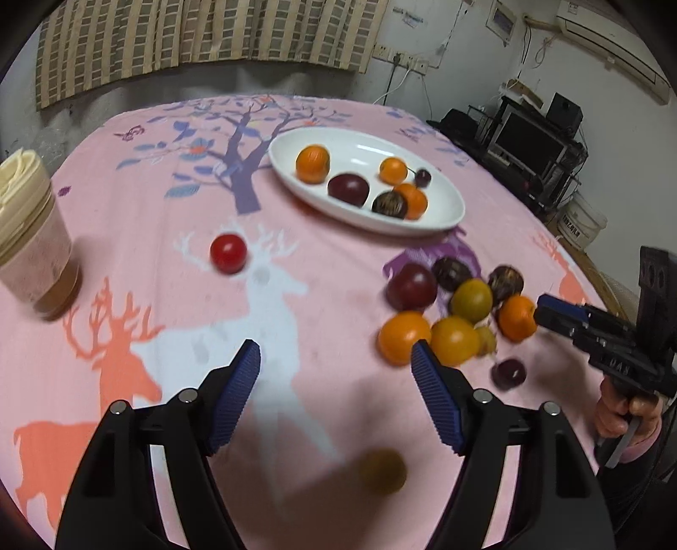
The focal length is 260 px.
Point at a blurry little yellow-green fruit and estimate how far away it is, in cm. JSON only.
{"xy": [383, 471], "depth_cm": 12.1}
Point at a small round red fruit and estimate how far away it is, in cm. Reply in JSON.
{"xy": [229, 253], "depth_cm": 17.9}
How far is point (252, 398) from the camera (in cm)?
13.6
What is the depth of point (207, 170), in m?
0.27
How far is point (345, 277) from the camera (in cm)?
21.3
